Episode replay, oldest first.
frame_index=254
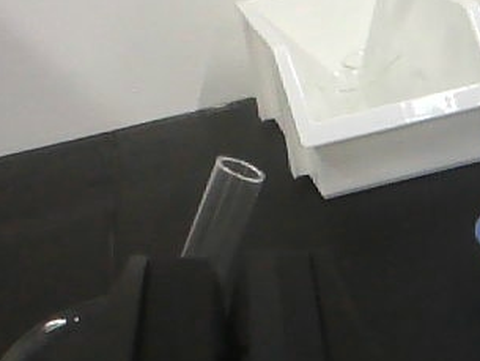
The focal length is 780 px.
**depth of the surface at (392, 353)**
405 millimetres.

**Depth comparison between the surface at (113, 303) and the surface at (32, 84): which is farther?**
The surface at (32, 84).

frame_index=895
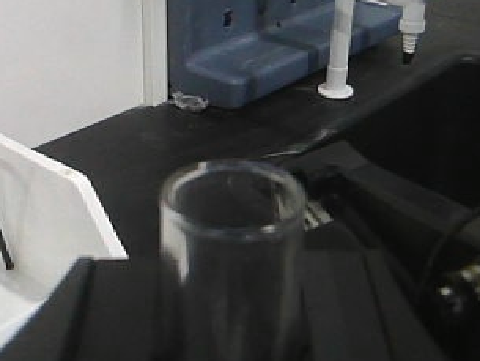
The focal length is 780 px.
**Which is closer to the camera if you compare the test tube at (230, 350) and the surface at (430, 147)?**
The test tube at (230, 350).

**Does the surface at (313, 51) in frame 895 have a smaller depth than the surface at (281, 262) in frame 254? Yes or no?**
No.

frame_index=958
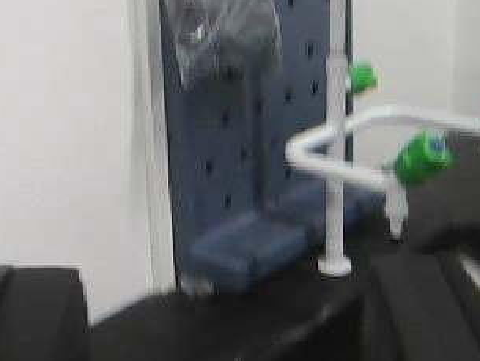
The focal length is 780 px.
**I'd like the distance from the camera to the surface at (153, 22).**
890 millimetres.

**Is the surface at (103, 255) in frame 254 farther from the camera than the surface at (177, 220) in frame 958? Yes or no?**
No.

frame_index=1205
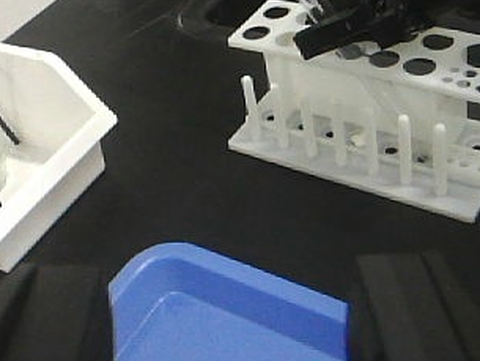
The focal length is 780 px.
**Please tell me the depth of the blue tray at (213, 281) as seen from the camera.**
547 millimetres.

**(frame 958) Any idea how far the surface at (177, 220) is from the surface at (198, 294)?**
95 millimetres.

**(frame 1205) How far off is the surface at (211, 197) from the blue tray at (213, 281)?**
108 millimetres.

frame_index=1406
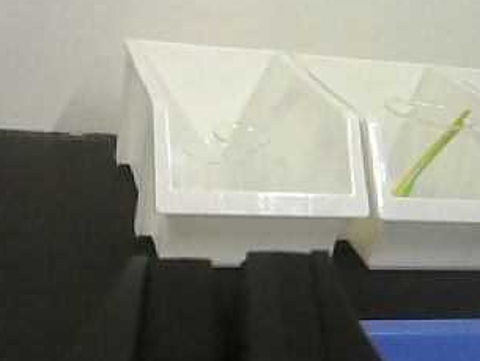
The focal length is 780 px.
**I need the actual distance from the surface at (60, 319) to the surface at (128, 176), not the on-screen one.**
223 millimetres.

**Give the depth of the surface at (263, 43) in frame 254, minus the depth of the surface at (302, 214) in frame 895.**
480 millimetres.

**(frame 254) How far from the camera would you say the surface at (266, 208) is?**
569 millimetres.

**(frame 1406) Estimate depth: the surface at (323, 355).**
89 millimetres.

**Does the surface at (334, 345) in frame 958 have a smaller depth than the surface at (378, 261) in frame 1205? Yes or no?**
No.

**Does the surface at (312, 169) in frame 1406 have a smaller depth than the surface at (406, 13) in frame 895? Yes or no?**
Yes.

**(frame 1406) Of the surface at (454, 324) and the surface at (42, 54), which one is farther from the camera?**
The surface at (42, 54).

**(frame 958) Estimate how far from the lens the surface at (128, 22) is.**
879 millimetres.

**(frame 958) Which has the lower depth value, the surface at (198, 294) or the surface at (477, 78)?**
The surface at (198, 294).

